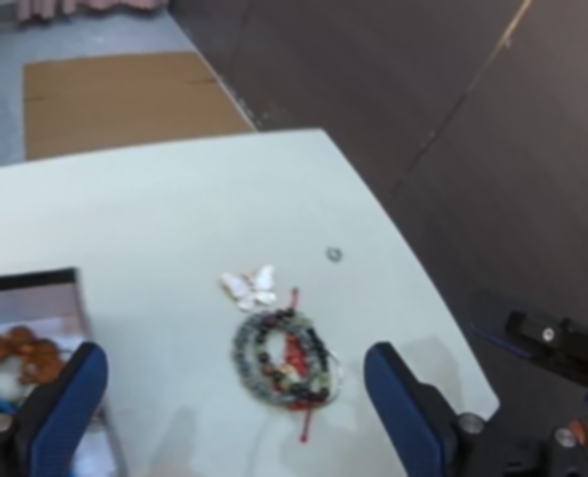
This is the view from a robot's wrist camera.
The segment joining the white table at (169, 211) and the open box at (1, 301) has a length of 15.5 centimetres.
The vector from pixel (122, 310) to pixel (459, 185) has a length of 63.2 centimetres.
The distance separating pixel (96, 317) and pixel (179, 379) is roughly 6.9 centimetres.
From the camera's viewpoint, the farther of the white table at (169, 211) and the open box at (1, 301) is the white table.
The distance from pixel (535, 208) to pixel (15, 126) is 124.2 centimetres.
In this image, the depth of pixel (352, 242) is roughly 34.7 centimetres.
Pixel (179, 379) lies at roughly 21.5 centimetres from the camera.
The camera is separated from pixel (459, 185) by 66.0 centimetres.
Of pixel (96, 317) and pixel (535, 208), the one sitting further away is pixel (535, 208).
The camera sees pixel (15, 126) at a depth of 78.9 centimetres.
